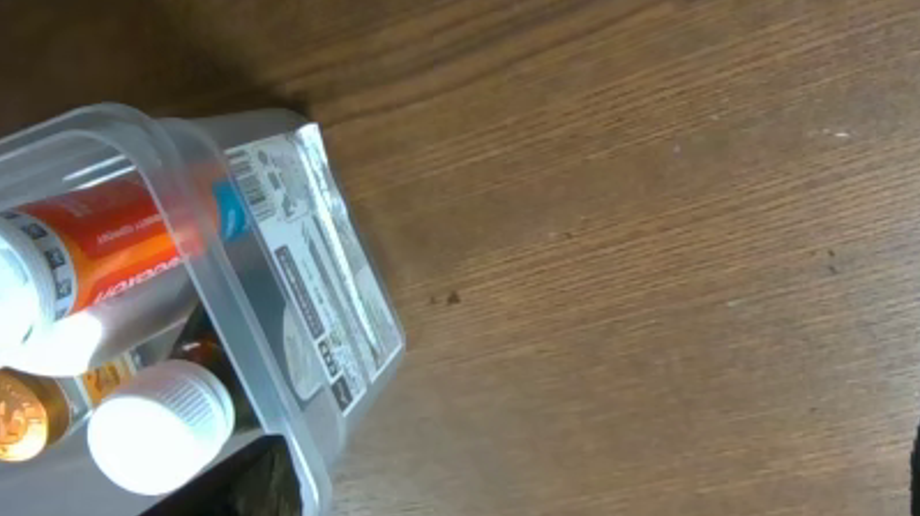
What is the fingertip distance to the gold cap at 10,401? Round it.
roughly 27 cm

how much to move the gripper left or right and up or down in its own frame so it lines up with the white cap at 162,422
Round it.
left 10 cm, then down 6 cm

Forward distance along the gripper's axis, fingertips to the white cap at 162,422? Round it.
roughly 7 cm

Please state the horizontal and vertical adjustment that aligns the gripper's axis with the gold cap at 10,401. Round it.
left 21 cm, then down 11 cm

